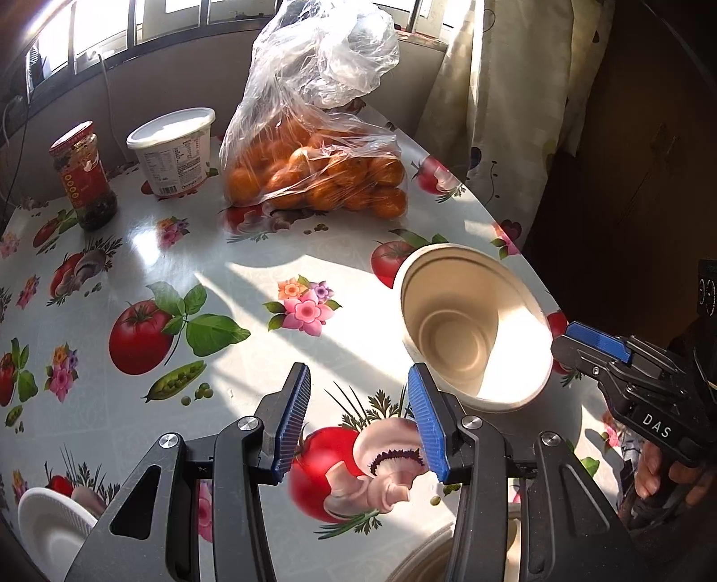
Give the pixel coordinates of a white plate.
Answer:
(49, 523)

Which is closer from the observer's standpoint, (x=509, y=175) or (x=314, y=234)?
(x=314, y=234)

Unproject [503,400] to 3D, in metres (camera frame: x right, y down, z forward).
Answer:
(0.096, 0.065, 0.154)

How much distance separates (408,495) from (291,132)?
33.4cm

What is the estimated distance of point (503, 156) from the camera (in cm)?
36.7

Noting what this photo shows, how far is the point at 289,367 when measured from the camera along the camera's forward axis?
0.185m

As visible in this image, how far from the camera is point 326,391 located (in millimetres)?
180

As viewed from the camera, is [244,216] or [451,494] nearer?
[451,494]

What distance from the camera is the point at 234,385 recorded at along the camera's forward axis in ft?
0.556

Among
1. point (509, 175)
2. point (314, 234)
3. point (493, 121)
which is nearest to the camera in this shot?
point (314, 234)

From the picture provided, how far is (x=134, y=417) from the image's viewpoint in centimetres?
13.6

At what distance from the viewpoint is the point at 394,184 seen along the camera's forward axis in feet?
0.888

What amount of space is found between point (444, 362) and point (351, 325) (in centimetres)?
7.8

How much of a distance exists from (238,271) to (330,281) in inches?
3.24

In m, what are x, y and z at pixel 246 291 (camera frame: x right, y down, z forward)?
(-0.090, -0.008, 0.214)

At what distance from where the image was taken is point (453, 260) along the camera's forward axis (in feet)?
0.679

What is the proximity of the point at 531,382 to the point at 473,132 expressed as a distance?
15.86 inches

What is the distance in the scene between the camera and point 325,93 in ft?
0.678
